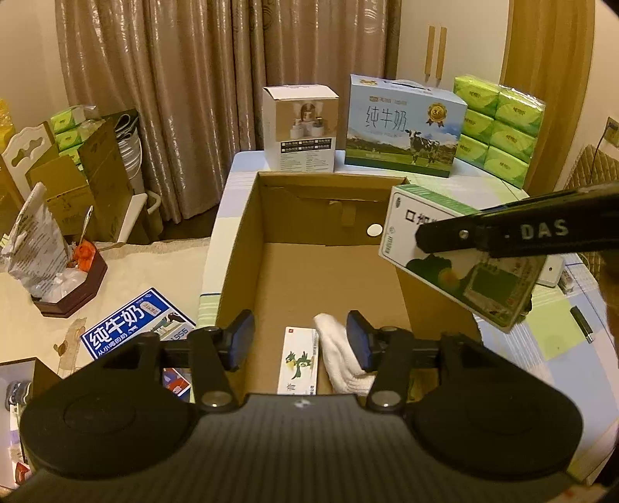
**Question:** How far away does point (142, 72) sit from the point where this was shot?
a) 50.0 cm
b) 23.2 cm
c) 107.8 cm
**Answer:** c)

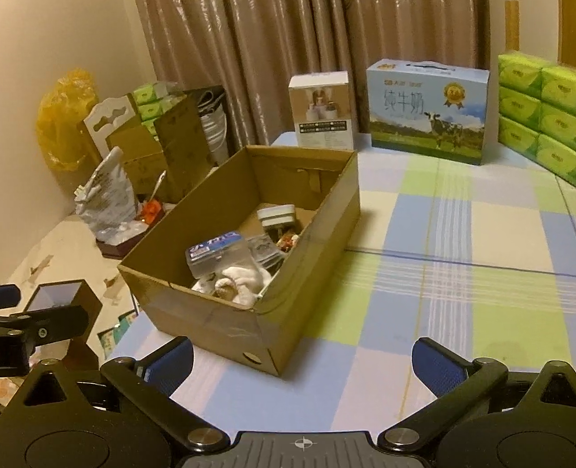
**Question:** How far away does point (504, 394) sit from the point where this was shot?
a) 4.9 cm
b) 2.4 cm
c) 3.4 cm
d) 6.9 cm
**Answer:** d)

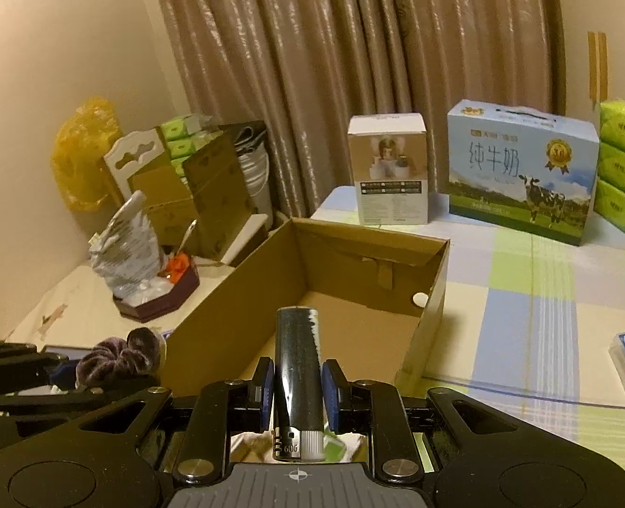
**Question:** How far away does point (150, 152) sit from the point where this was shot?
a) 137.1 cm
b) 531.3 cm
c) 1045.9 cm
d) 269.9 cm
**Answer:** a)

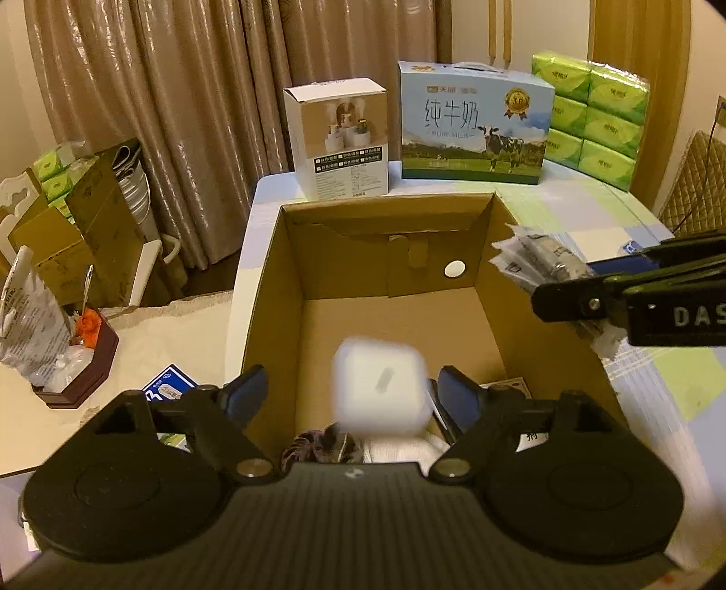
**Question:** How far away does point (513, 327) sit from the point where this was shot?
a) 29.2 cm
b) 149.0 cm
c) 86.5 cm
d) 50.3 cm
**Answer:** a)

